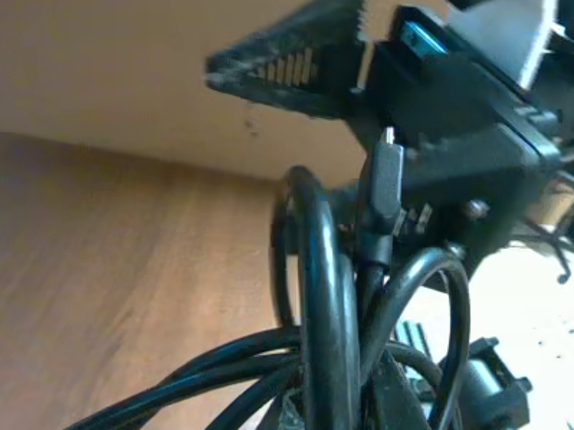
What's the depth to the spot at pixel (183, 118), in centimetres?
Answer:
86.3 cm, roughly.
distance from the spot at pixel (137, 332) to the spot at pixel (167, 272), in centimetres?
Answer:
I'd say 10.9 cm.
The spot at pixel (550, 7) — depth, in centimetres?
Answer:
14.8 cm or so.
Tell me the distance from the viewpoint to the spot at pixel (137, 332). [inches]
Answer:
About 22.5 in.
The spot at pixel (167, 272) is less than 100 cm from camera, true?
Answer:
Yes.
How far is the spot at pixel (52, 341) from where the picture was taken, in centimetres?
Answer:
About 54.6 cm.
